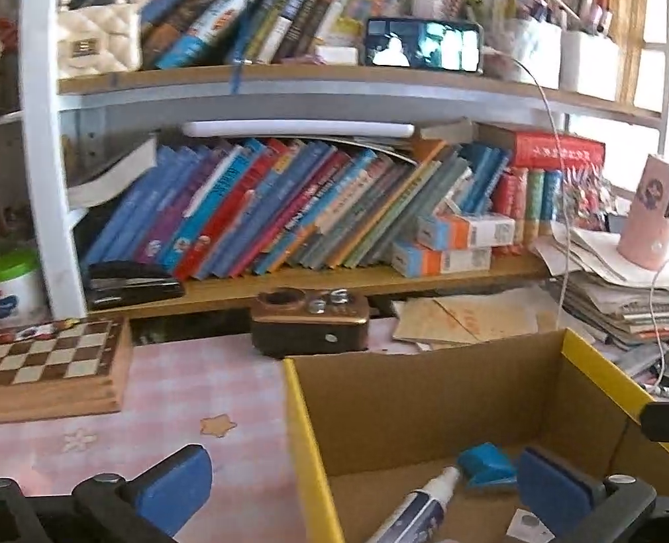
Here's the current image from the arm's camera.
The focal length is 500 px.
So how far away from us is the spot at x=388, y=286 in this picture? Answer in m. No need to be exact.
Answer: 0.67 m.
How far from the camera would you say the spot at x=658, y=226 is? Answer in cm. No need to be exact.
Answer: 59 cm.
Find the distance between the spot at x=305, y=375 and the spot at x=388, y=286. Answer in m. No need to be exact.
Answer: 0.35 m.
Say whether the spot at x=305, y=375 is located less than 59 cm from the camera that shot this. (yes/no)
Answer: Yes.
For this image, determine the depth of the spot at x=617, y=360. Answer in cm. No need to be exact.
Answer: 53 cm.
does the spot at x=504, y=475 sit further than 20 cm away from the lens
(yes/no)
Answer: Yes.
